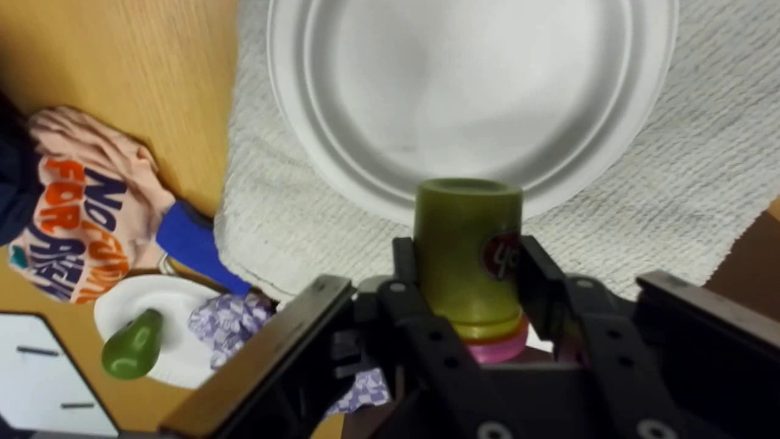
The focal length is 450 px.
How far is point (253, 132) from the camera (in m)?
0.230
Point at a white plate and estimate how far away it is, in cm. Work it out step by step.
Position in the image: (496, 89)
Edge pixels: (281, 111), (648, 111)
Span in the image = 648 - 281 = 367 px
True span: about 16.9 cm
Distance from the camera = focal length * true span / span in the image = 450 * 16.9 / 367 = 20.7 cm
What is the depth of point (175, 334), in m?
0.565
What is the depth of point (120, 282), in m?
0.507
